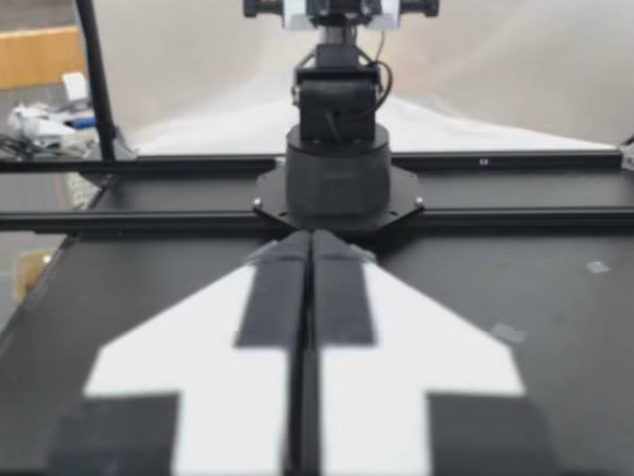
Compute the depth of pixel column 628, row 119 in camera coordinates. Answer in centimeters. Roughly 105.6cm.
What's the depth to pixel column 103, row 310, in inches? The depth is 26.6in.
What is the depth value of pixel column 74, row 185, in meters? Approximately 0.960m.
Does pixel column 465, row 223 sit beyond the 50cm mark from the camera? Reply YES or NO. YES
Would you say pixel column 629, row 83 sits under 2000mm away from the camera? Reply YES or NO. YES
